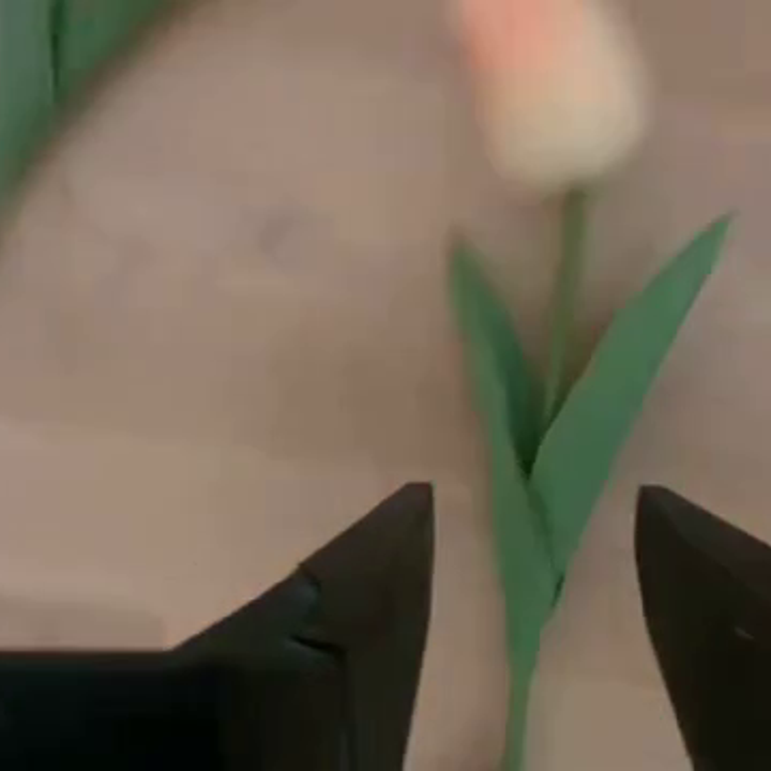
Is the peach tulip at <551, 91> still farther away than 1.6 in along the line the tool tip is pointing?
Yes

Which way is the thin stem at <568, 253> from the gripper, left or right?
Right, as far as I can tell.

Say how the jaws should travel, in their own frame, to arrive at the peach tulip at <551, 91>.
The gripper should go 6 mm to the right, 64 mm up and 73 mm forward.

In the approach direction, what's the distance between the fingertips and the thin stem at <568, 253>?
Around 65 mm to go.

